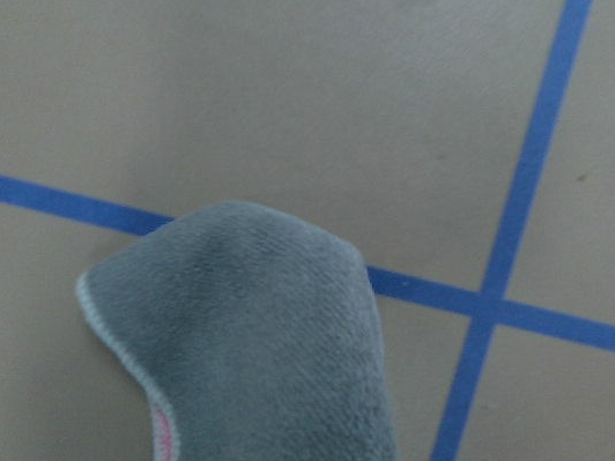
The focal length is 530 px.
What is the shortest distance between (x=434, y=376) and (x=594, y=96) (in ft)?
0.405

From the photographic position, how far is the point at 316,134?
0.202m

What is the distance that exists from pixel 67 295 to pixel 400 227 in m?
0.131

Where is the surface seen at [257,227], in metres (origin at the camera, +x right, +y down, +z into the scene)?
(-0.018, -0.001, 0.187)

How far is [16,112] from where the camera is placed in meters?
0.204

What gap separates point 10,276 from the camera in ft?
0.687

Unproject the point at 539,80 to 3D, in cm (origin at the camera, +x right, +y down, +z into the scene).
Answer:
(8.7, -5.7, 19.8)

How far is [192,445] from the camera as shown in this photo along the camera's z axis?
190 mm

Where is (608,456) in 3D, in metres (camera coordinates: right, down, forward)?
(0.120, 0.091, 0.210)

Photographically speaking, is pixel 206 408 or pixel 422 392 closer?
pixel 206 408

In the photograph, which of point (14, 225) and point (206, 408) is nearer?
point (206, 408)

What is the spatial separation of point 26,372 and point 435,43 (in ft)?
0.663

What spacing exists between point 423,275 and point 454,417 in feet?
0.191

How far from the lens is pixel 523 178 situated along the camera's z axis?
7.94 inches

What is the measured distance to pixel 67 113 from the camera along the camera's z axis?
20.3cm

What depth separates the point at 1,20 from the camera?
7.90 inches

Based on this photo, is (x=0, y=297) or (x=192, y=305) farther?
(x=0, y=297)

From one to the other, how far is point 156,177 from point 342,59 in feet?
0.273

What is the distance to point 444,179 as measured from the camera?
20.2cm

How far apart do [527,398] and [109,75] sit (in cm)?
20.3

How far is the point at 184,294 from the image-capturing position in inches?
7.51
